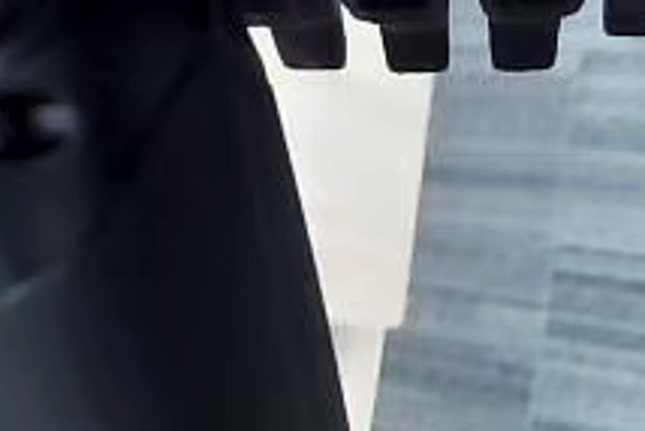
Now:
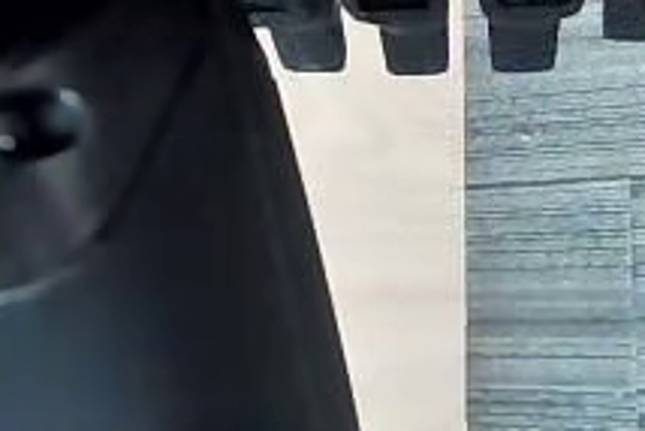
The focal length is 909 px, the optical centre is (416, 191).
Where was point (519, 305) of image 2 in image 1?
[461, 158]
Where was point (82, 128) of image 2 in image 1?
on the gripper
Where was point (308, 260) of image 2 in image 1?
on the gripper
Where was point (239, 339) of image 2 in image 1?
on the gripper
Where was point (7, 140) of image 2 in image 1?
on the gripper
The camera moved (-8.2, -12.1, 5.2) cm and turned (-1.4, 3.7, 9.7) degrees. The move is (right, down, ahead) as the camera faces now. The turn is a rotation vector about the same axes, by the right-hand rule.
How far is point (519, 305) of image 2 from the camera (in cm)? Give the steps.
In image 1: (461, 158)
Lens distortion: small
Corrected for the turn = (461, 158) rotated by (1.4, -3.7, -9.7) degrees = (394, 134)
Shift in y = 134 − 305 = -171 px
Pixels from centre = 134 − 191 = -57 px
Depth = (focal length × move down − pixels from centre × move ahead) / shift = (909 × (-12.1) − (-57) × 5.2) / (-171) = (-10998.9 − (-296.4)) / (-171) = -10702.5 / (-171) = 62.6 cm
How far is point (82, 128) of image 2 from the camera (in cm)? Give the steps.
In image 1: it moves with the camera, so can't triangulate
Estimated depth ≈ 5.3 cm
